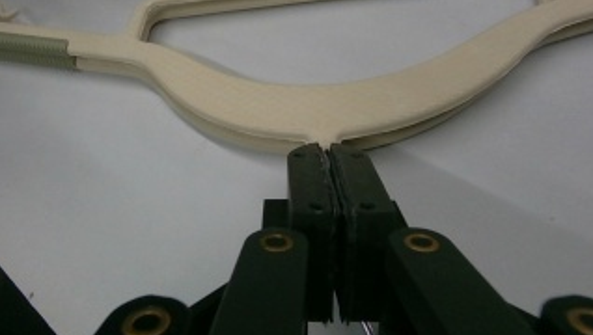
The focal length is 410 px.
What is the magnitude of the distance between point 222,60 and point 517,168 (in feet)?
0.34

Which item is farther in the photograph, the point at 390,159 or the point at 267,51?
the point at 267,51

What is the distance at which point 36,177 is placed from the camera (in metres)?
0.14

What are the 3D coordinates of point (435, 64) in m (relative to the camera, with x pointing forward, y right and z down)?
(0.102, 0.035, -0.026)

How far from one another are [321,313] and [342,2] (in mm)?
113

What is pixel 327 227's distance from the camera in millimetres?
73

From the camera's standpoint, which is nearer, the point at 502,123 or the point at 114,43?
the point at 502,123

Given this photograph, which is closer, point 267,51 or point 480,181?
point 480,181

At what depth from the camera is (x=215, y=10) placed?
0.16 m

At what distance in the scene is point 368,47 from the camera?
13.6 centimetres

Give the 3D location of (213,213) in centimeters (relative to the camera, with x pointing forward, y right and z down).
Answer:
(12.4, -2.5, 1.4)

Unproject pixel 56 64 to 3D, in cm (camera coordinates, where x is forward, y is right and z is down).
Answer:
(16.3, -9.9, -4.3)

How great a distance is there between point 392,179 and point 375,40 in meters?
0.05

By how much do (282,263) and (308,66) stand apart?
0.298ft

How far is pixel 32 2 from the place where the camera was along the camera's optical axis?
189 mm

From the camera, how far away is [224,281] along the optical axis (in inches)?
4.15

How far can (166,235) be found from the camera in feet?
0.41

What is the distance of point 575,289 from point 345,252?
0.06 meters

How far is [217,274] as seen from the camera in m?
0.11

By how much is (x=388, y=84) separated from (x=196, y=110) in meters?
0.05

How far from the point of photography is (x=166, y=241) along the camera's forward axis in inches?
4.88
